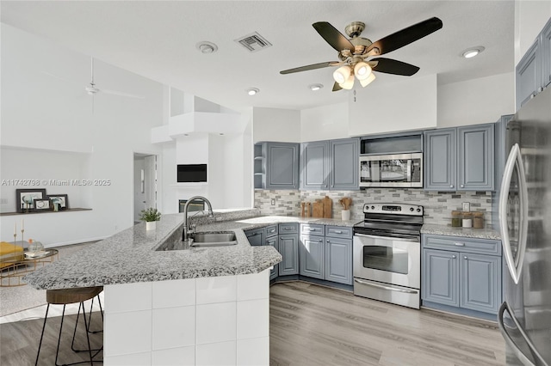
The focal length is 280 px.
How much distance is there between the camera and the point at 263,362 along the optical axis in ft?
5.02

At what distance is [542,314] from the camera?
1.07 metres

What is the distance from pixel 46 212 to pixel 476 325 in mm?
7669

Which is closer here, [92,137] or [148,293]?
[148,293]

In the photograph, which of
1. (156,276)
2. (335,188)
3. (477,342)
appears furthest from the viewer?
(335,188)

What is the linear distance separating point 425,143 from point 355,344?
8.08 ft

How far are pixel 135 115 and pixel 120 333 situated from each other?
7572 millimetres

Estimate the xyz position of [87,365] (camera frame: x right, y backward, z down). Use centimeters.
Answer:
(-144, -217, 140)

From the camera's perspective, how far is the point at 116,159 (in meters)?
7.30

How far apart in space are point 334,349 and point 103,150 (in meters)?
6.98

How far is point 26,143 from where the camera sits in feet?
18.6

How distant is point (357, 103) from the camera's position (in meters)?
3.91

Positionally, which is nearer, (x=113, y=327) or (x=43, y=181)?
(x=113, y=327)

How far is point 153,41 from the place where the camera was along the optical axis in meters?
2.52

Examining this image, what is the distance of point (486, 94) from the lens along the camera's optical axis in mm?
3449

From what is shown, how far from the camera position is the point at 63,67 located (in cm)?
638

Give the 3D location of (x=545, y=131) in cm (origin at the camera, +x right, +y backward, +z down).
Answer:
(103, -109, -20)

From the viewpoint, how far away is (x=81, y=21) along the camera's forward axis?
217cm

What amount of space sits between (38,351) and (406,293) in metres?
3.52

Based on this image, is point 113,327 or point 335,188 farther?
point 335,188

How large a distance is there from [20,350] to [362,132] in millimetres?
4217

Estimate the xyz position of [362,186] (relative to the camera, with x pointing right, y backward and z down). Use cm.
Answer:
(121, -397, 4)

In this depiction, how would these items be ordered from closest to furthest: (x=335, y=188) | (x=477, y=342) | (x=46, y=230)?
1. (x=477, y=342)
2. (x=335, y=188)
3. (x=46, y=230)
